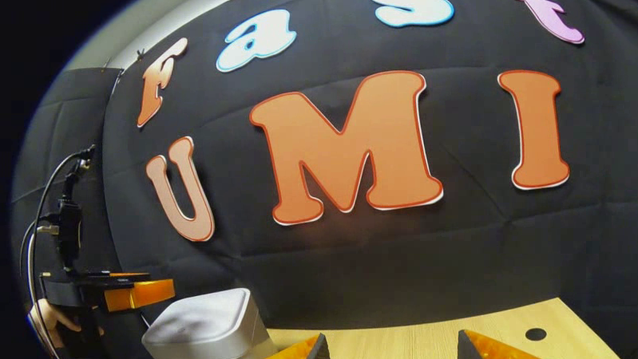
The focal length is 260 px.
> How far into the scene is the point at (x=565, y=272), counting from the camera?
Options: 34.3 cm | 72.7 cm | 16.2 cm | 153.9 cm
34.3 cm
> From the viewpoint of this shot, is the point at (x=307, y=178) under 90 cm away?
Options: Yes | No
Yes
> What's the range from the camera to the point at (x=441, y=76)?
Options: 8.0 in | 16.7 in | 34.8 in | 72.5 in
16.7 in
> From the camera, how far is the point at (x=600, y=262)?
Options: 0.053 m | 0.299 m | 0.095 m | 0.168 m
0.299 m
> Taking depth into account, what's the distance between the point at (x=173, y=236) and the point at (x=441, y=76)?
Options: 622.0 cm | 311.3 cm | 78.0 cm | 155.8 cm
78.0 cm
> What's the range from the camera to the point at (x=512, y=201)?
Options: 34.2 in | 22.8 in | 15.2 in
15.2 in
